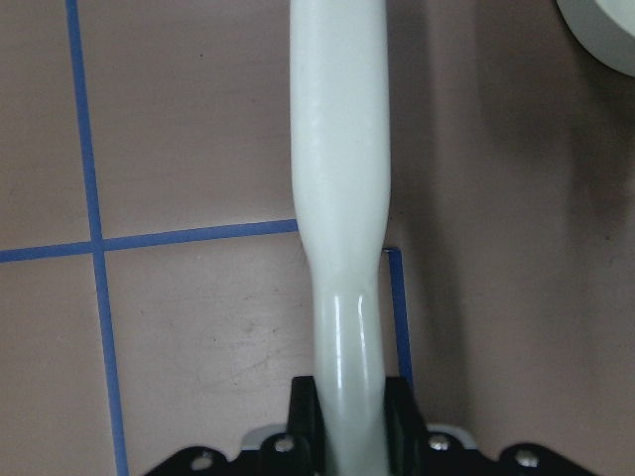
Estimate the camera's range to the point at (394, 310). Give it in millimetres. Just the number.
362
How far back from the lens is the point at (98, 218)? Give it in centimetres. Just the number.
37.7
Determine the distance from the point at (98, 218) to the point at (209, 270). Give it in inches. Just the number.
4.0
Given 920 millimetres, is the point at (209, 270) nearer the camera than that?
Yep
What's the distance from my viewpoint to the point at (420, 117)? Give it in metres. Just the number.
0.357
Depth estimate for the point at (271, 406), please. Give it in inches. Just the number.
14.6
